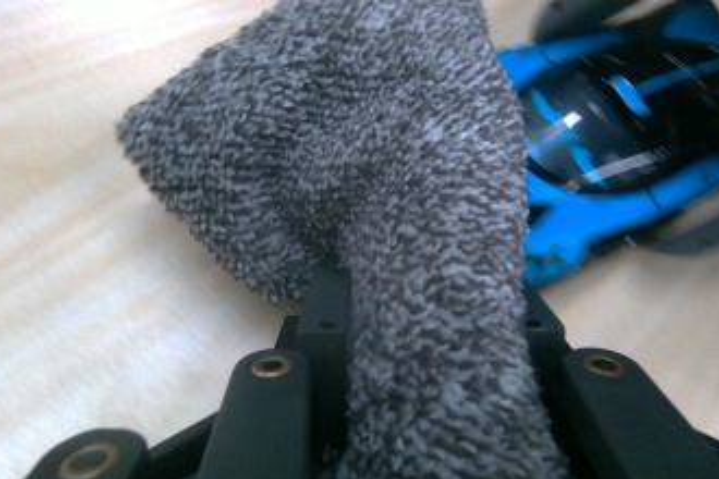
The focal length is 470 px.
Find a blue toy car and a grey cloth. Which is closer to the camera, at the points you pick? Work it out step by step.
Blue toy car: at (659, 114), depth ≈ 13.2 cm
Grey cloth: at (323, 146), depth ≈ 8.8 cm
Compare the depths: 8.8 < 13.2
Closer: grey cloth
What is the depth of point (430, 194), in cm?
7.7
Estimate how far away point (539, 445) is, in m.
0.060
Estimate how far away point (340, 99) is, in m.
0.089
